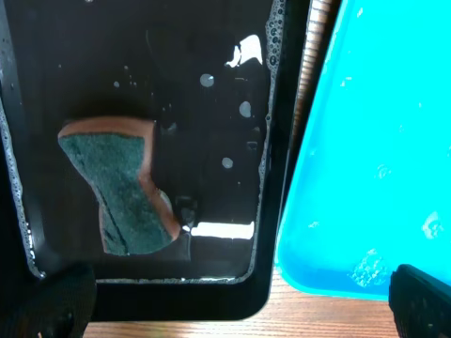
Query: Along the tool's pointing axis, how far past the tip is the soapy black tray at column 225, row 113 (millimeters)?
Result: 131 millimetres.
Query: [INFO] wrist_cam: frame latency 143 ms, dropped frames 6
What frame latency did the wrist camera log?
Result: The logged frame latency was 143 ms.
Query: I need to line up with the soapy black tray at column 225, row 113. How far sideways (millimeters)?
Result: 12 millimetres to the left.
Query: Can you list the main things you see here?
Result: Sponge, black tray, blue tray, wooden surface, dark gripper tips
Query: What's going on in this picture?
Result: A green and orange-brown sponge sits in a wet black tray beside a bright blue tray on a wooden surface, with dark gripper tips at the lower edges.
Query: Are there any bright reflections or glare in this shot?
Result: Yes, a few bright white reflections
